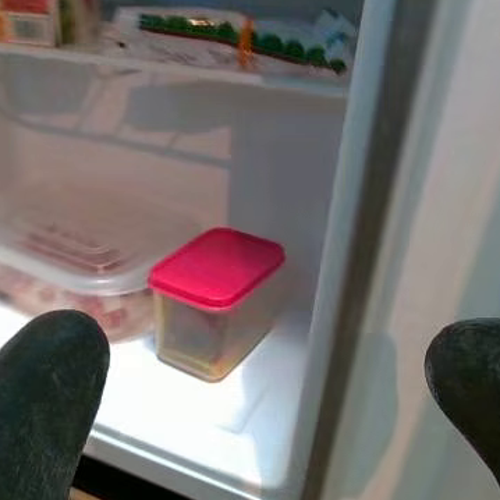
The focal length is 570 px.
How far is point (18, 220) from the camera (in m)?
0.444
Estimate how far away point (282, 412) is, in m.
0.343
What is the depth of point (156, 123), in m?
0.443
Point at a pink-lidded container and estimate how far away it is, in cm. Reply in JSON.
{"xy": [217, 286], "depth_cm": 33.8}
